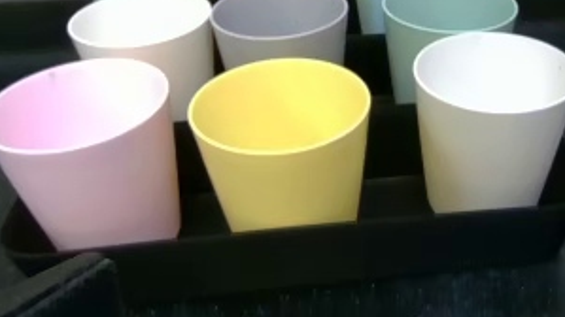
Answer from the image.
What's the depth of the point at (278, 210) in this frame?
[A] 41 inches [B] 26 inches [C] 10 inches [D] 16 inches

C

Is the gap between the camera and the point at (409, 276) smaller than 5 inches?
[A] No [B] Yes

A

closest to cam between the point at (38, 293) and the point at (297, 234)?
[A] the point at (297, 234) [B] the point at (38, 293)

B

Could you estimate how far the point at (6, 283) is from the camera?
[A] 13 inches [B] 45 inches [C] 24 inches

A

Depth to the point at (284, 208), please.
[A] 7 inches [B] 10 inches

B

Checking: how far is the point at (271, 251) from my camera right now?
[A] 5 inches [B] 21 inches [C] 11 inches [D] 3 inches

C

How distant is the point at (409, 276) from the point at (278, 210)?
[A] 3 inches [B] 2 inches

A

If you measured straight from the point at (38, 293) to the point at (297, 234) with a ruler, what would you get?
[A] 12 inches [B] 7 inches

B

